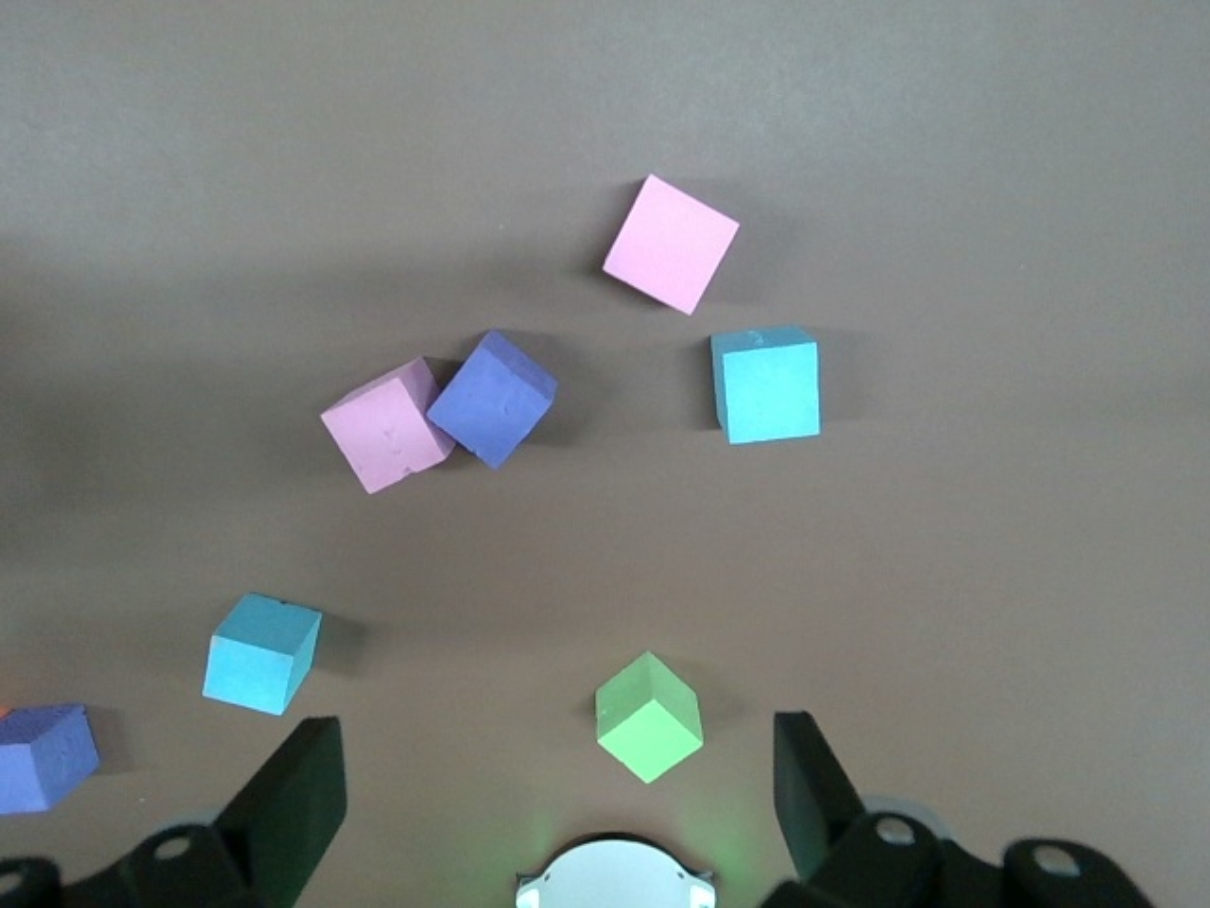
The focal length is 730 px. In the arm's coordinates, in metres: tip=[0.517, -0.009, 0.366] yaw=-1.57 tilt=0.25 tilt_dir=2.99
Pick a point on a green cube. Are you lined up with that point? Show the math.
Green cube: at (649, 715)
Where the gripper would land: (609, 353)
Error right in the image ≈ 0.030 m
Error up in the image ≈ -0.266 m
Image right, in the arm's axes = (cos(yaw), sin(yaw)) = (cos(-1.57), sin(-1.57)) = (0.001, -1.000)
Image up, in the arm's axes = (-sin(yaw), cos(yaw)) = (1.000, 0.001)
Move = error right × image right + error up × image up = 0.030 × (0.001, -1.000) + (-0.266) × (1.000, 0.001) = (-0.266, -0.030) m
Target = tip + move = (0.517, -0.009) + (-0.266, -0.030) = (0.251, -0.039) m
Length of the move = √((-0.266)² + (-0.030)²) = 0.268 m
Lined up (within 0.02 m)? 0.268 ≥ 0.02, so no
